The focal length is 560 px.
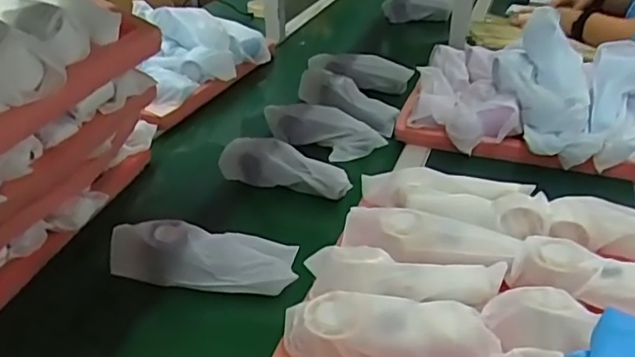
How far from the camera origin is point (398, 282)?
54.5cm

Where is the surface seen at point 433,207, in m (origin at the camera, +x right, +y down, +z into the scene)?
(0.134, 0.034, 0.654)

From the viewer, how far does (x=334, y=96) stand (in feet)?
3.42

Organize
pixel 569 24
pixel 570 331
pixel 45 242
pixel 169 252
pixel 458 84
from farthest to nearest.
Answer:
pixel 569 24, pixel 458 84, pixel 45 242, pixel 169 252, pixel 570 331

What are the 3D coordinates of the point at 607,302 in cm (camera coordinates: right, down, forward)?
(28.4, 12.1, 55.0)

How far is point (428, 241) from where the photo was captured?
59.6 cm

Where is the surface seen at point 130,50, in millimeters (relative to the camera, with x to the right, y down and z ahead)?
(-218, -148, 657)

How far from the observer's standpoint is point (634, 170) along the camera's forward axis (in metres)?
0.83

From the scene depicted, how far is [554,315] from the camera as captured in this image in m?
0.49

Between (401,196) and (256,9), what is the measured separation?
1037mm

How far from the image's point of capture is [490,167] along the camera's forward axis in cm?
90.3

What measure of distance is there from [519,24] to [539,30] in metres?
0.55

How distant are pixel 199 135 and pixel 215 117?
0.05m

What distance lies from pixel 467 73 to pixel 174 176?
55.9cm

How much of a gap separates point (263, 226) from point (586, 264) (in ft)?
1.56

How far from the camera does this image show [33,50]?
0.54 m

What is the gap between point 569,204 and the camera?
647 millimetres

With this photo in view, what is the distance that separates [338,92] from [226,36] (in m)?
0.26

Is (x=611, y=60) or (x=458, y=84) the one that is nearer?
(x=611, y=60)

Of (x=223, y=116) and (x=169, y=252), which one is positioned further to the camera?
(x=223, y=116)

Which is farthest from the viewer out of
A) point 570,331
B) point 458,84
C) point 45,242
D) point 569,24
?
point 569,24

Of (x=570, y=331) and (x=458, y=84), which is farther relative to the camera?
(x=458, y=84)

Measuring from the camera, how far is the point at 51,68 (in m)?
0.56
